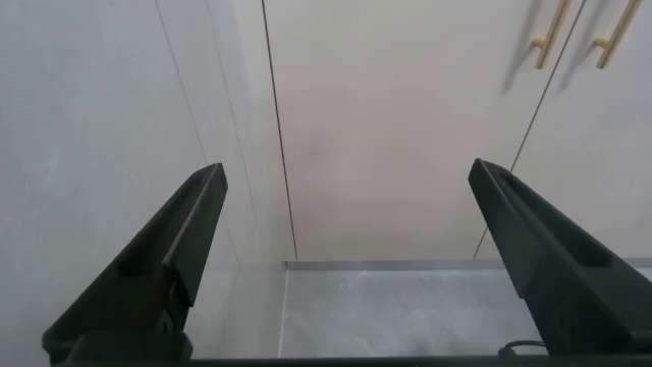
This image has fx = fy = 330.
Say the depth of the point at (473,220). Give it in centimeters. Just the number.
72.2
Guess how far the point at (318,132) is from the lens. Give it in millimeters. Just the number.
590
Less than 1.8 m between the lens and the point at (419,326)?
yes
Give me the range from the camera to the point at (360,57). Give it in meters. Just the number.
0.500
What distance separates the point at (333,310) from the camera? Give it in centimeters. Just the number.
75.4
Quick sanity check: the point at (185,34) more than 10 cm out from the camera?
yes
